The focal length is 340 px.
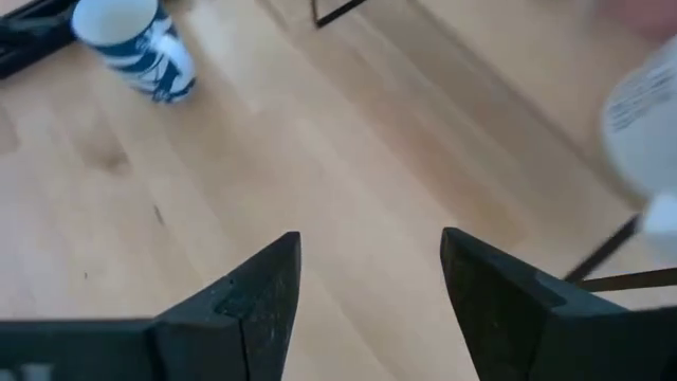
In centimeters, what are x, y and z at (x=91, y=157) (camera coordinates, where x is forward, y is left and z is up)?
(38.8, 27.9, 3.8)

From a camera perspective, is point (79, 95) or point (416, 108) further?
point (79, 95)

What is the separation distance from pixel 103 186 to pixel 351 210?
273mm

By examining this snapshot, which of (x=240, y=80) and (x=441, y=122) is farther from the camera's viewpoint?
(x=240, y=80)

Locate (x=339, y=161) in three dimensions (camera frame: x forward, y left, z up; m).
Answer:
(0.370, -0.001, 0.031)

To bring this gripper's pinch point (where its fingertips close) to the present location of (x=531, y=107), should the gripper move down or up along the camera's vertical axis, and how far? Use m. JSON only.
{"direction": "up", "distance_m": 0.072}

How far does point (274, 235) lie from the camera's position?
34.5 centimetres

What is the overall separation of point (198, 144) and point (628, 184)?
0.38 meters

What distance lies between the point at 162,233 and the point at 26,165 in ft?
0.63

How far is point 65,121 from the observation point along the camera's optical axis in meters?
0.41

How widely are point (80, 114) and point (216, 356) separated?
0.48m

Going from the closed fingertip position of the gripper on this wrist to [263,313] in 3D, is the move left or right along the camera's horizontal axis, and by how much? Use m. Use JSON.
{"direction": "left", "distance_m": 0.025}

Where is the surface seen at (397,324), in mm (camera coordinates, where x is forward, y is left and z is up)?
(311, -54, -120)

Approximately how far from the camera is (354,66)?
41.2 centimetres

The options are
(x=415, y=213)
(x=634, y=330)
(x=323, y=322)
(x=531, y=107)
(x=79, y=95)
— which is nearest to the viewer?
(x=634, y=330)

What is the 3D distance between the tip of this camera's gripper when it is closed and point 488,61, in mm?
182

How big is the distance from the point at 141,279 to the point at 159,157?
0.13m

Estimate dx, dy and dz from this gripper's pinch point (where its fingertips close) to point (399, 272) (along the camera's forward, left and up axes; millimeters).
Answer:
(217, -48, -59)

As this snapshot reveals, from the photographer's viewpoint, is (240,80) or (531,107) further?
(240,80)

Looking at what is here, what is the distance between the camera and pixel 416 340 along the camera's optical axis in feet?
1.00

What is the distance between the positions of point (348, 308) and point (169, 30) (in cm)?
31.3

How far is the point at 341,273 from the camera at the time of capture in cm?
32.9

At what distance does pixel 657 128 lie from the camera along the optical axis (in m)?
0.16

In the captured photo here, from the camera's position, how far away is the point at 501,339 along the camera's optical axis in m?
0.07

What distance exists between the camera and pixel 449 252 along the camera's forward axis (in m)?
0.10

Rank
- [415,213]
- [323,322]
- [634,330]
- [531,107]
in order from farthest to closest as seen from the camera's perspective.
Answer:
[415,213] > [323,322] > [531,107] > [634,330]

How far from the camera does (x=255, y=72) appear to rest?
41.7 centimetres
